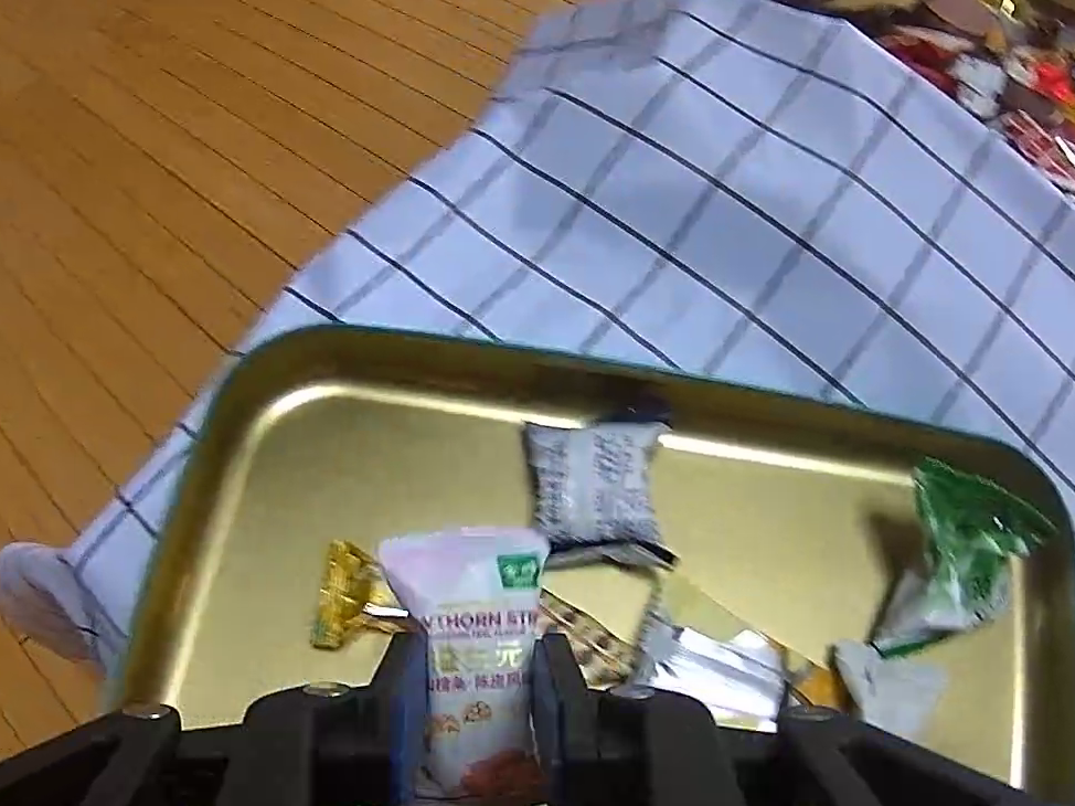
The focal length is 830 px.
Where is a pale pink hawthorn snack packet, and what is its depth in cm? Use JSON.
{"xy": [472, 626], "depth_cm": 14.5}
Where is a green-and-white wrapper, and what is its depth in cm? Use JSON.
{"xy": [958, 565], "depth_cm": 24.3}
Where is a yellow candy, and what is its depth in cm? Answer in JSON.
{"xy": [342, 595], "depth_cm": 25.5}
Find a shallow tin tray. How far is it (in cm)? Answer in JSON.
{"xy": [257, 449], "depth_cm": 28.7}
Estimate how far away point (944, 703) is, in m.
0.249
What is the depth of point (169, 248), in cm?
71.8
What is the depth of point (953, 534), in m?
0.244
